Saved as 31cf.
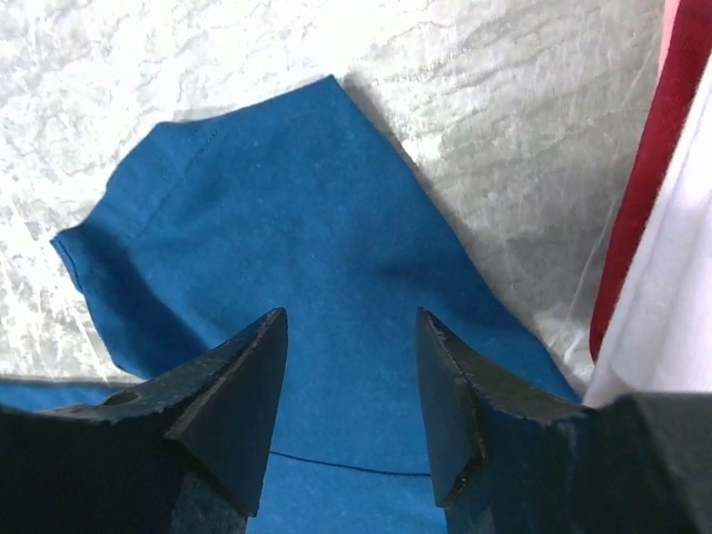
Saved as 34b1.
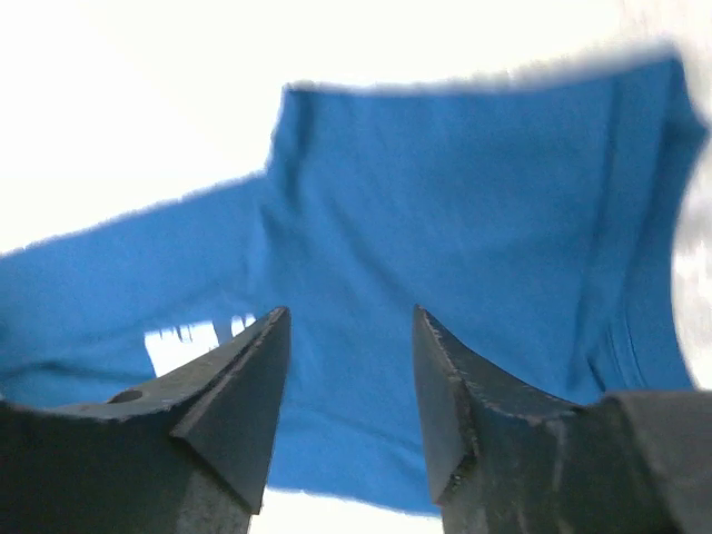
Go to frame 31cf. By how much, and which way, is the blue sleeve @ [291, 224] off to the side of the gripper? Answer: left 2.5 cm
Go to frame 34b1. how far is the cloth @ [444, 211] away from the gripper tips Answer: 9.2 cm
